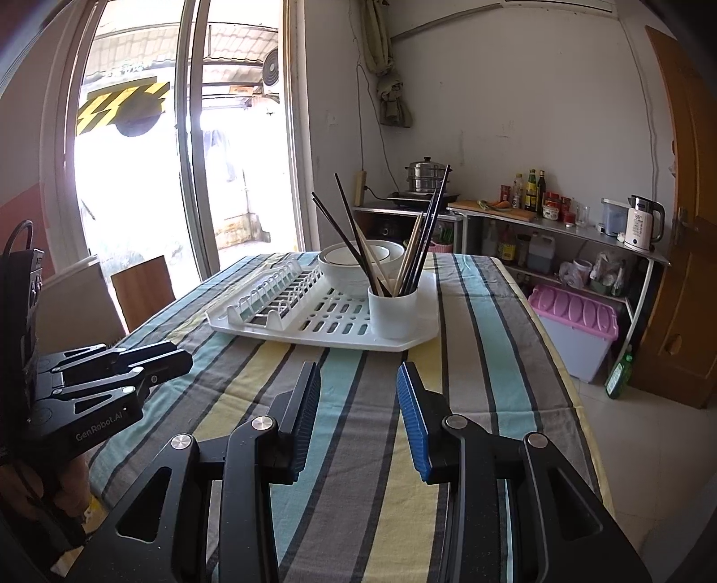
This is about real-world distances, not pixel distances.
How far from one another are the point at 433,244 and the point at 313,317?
3.814 ft

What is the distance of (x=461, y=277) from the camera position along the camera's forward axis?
22.23 inches

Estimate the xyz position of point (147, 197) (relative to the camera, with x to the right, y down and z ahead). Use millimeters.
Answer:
(-986, -487, 961)

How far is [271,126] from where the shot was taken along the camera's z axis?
101.26 inches

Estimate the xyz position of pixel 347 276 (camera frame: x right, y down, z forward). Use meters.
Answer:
(-0.013, -0.039, 0.440)

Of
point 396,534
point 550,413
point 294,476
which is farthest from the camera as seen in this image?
point 550,413

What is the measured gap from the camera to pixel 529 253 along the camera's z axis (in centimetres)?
134.6

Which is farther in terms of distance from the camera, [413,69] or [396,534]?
[413,69]

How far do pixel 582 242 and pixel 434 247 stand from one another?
94.3cm

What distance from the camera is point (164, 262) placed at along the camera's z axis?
103.0cm

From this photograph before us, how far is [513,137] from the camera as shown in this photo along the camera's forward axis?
1.253m

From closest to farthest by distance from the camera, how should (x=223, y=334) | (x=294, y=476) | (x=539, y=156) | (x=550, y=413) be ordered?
(x=294, y=476), (x=550, y=413), (x=223, y=334), (x=539, y=156)

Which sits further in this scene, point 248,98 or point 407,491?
point 248,98

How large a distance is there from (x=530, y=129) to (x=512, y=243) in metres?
0.732

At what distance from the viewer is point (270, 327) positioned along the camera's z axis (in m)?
0.405

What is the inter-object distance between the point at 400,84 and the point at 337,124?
643 millimetres

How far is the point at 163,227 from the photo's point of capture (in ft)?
3.515

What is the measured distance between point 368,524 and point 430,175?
1.629 m

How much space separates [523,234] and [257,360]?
160.0 cm

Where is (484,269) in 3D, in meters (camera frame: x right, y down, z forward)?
(0.298, -0.073, 0.594)

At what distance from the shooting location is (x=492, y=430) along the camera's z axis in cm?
22.7

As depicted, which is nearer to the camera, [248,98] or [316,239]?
[316,239]

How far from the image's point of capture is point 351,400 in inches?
11.25
